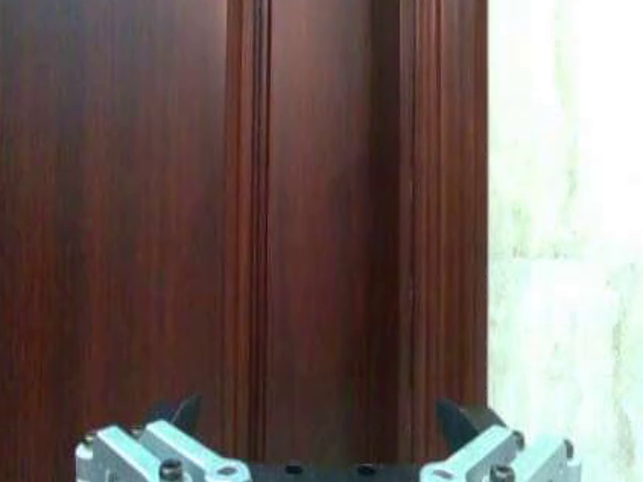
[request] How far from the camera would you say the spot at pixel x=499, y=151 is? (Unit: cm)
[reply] approx. 47.3 cm
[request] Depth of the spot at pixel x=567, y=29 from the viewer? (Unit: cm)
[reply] approx. 48.7 cm
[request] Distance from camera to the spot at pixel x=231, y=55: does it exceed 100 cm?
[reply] no
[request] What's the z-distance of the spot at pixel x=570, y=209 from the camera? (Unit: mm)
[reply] approx. 482 mm
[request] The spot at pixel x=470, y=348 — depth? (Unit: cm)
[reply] approx. 44.6 cm
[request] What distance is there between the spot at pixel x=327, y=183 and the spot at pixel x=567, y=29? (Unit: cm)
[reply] approx. 26.1 cm
